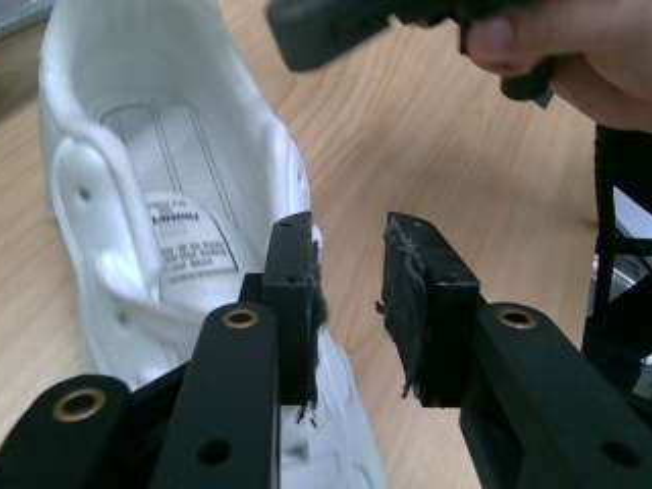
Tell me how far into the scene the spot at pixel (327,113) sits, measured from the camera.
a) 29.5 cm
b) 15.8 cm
a
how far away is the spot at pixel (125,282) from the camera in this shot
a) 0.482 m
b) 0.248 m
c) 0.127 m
c
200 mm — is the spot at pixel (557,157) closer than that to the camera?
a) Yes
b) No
b
